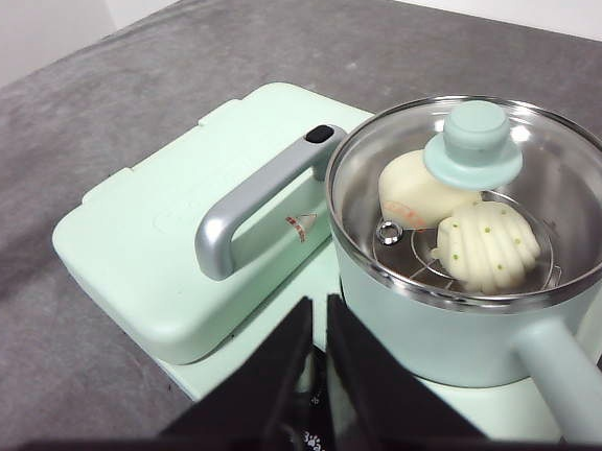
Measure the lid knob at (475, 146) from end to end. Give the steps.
Actual size ~ 4.2 cm
Edges: (425, 165), (509, 134)
Apparent size = sqrt((509 - 425)**2 + (165 - 134)**2) = 90 px
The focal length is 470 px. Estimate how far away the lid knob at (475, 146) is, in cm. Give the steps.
Distance from the camera = focal length * actual size / apparent size = 470 * 4.2 / 90 = 21.9 cm
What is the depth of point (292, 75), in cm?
65.4
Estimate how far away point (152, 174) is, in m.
0.39
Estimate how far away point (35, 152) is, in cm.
58.3
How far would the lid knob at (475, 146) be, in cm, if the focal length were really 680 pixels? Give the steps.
Distance from the camera = focal length * actual size / apparent size = 680 * 4.2 / 90 = 31.7 cm
